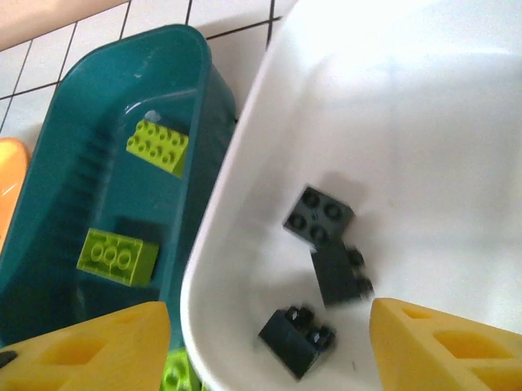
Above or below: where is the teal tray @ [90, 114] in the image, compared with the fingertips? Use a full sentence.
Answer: In the image, the teal tray @ [90, 114] is above the fingertips.
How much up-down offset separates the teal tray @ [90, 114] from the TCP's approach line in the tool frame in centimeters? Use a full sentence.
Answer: On the wrist cam picture, the teal tray @ [90, 114] is away from where the fingers aim, vertically, by 1.0 cm up.
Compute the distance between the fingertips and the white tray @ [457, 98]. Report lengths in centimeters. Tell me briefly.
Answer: Distance from the fingertips to the white tray @ [457, 98]: 18.8 cm.
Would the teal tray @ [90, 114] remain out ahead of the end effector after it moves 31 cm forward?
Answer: No
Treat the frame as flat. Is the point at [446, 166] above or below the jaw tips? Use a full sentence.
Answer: In the frame, the point at [446, 166] is above the jaw tips.
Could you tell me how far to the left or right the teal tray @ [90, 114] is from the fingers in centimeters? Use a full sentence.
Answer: In the left-right direction, the teal tray @ [90, 114] is displaced from the claw by 16.2 cm left.
